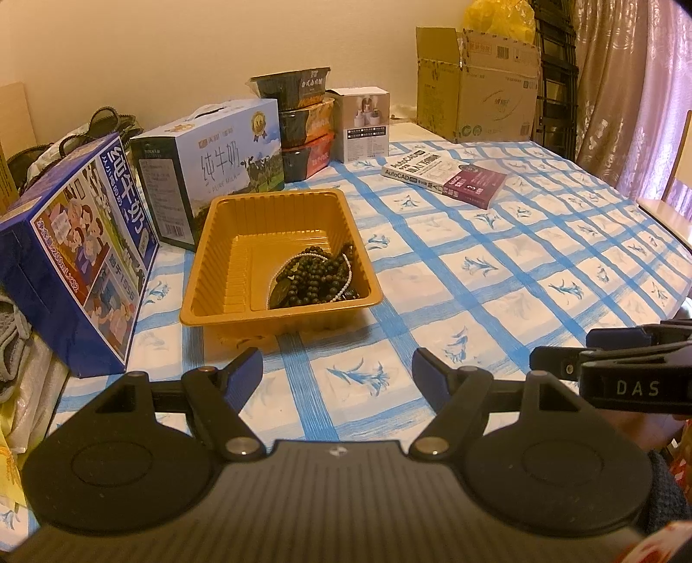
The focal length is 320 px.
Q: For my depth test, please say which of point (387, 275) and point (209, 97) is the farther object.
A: Point (209, 97).
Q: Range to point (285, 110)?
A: 59.8 centimetres.
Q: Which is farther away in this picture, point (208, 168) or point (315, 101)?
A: Point (315, 101).
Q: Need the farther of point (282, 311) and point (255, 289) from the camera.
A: Point (255, 289).
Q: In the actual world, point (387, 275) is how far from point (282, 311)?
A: 17.7 centimetres.
